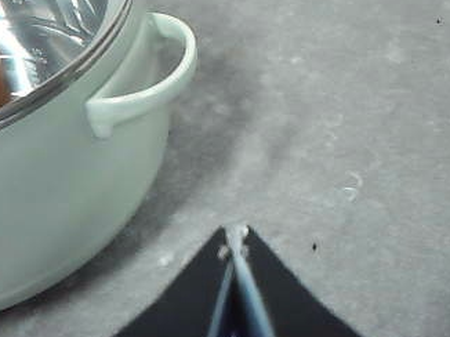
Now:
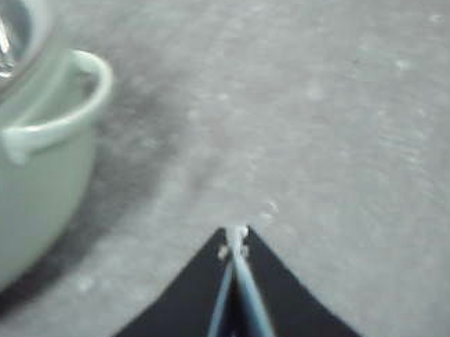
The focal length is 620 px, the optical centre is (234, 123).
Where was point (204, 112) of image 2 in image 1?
[277, 76]
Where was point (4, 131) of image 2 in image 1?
[86, 103]
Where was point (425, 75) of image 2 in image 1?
out of view
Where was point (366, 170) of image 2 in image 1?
out of view
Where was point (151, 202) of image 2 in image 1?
[226, 172]
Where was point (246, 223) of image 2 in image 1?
[329, 196]
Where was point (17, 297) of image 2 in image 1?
[95, 270]
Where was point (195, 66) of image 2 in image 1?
[264, 27]
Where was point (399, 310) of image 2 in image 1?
out of view
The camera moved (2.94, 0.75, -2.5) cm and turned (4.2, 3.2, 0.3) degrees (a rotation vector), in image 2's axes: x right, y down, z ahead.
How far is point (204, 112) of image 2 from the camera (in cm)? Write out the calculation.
Same point in image 1: (277, 76)
Lens distortion: small
With the camera's turn undone = (277, 76) rotated by (-4.2, -3.2, -0.3) degrees = (242, 121)
Disparity in x = 242 - 204 = 38 px
Pixels from centre = 242 - 234 = 8 px
Depth = (focal length * move right - pixels from centre * move ahead) / disparity = (620 * 2.94 - 8 * (-2.5)) / 38 = (1822.8 - (-20)) / 38 = 1842.8 / 38 = 48.5 cm
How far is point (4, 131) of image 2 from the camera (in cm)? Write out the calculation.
Same point in image 1: (86, 103)
Lens distortion: small
With the camera's turn undone = (86, 103) rotated by (-4.2, -3.2, -0.3) degrees = (49, 149)
Disparity in x = 49 - 4 = 45 px
Pixels from centre = 49 - 234 = -185 px
Depth = (focal length * move right - pixels from centre * move ahead) / disparity = (620 * 2.94 - (-185) * (-2.5)) / 45 = (1822.8 - 462.5) / 45 = 1360.3 / 45 = 30.2 cm
